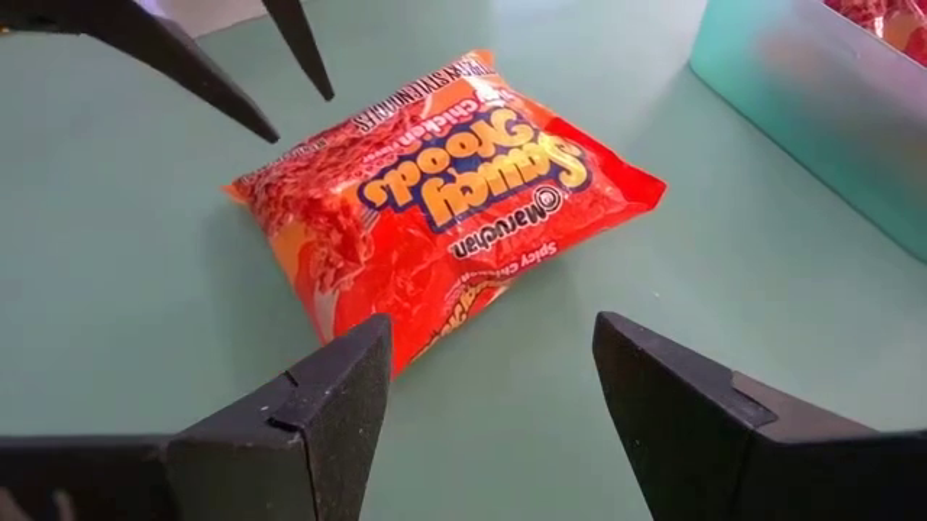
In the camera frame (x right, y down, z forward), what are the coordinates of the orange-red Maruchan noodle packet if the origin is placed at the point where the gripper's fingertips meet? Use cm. [-2.5, -4.0, 6.7]
